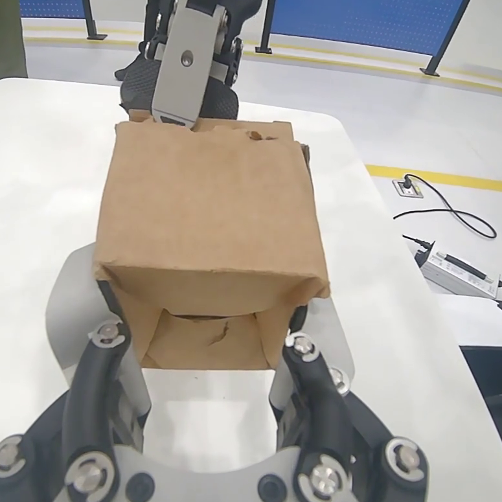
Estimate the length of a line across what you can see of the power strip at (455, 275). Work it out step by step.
Actual span ~ 26.5 cm
Opposite edges: (423, 261), (496, 294)
Apparent span = sqrt((496 - 423)**2 + (294 - 261)**2) = 80 px
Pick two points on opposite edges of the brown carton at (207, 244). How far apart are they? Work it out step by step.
Actual span ~ 7.6 cm
Opposite edges: (97, 237), (323, 252)
Apparent span = sqrt((323 - 97)**2 + (252 - 237)**2) = 226 px
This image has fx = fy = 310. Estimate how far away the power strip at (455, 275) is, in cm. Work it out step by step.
Depth = focal length * actual span / apparent span = 310 * 26.5 / 80 = 102.7 cm
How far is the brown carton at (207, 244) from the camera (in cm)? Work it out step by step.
Depth = focal length * actual span / apparent span = 310 * 7.6 / 226 = 10.4 cm
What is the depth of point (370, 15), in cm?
234.7
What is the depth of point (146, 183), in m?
0.118
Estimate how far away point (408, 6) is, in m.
2.266
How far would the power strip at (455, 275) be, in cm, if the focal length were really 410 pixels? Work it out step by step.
Depth = focal length * actual span / apparent span = 410 * 26.5 / 80 = 135.8 cm
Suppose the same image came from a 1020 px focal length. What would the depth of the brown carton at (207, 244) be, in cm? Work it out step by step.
Depth = focal length * actual span / apparent span = 1020 * 7.6 / 226 = 34.3 cm
